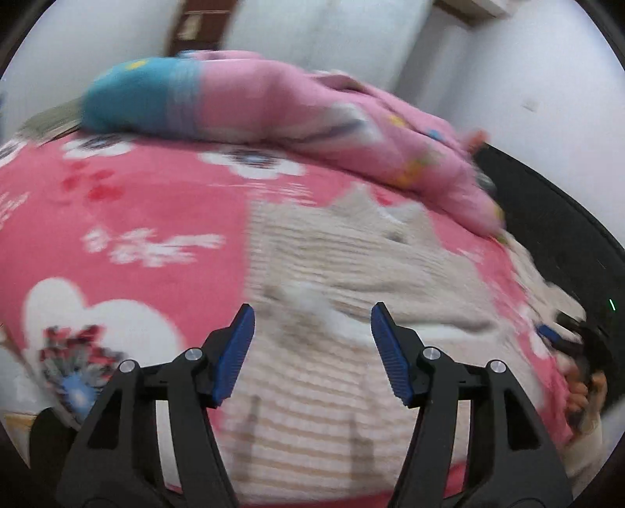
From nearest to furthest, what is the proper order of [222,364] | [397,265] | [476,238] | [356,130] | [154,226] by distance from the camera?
[222,364]
[154,226]
[397,265]
[356,130]
[476,238]

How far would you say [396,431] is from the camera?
0.147 m

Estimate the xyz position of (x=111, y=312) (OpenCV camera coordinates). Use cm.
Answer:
(-18.5, 5.8, 15.5)

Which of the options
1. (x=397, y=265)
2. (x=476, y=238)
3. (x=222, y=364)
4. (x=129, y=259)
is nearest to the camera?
(x=222, y=364)

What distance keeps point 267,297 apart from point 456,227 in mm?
723

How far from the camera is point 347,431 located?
0.466ft

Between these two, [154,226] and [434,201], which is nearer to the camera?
[154,226]

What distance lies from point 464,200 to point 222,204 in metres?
0.785

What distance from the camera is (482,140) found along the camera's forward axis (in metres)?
1.246

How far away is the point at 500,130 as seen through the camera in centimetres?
113.6

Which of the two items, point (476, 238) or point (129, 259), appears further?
point (476, 238)

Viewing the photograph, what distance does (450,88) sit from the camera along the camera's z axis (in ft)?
6.605

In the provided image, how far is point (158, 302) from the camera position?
0.189m

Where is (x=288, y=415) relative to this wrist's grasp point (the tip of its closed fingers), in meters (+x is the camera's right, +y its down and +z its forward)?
(-0.019, 0.086, 0.014)

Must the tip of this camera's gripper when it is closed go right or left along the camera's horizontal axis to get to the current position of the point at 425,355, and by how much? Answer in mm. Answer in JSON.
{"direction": "right", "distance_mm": 40}

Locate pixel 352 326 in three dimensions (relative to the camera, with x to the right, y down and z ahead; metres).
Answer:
(0.036, 0.072, 0.215)

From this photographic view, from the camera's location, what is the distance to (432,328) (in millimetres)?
245

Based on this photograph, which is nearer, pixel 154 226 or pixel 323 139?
pixel 154 226

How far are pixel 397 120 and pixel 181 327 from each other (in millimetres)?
784

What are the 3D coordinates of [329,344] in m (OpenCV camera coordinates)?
(0.013, 0.082, 0.194)

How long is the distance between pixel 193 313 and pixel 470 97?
102.06 inches

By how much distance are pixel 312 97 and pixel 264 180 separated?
288mm

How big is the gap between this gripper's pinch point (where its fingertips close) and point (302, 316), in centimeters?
8.5

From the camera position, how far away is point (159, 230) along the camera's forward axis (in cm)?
25.7

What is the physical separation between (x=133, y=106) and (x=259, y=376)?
2.179 feet

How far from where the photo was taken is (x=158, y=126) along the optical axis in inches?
18.35

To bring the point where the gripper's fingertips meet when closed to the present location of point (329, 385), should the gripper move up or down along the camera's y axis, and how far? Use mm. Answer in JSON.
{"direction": "down", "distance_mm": 72}
